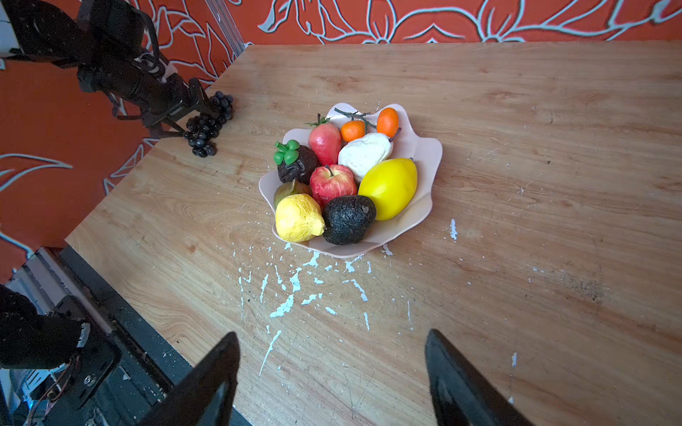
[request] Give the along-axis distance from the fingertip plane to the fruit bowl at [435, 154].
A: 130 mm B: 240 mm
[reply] B: 240 mm
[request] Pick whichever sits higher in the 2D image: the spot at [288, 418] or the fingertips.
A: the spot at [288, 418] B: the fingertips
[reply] B: the fingertips
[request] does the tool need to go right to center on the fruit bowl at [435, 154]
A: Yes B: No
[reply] A: Yes
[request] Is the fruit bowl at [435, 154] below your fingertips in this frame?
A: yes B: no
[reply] B: no
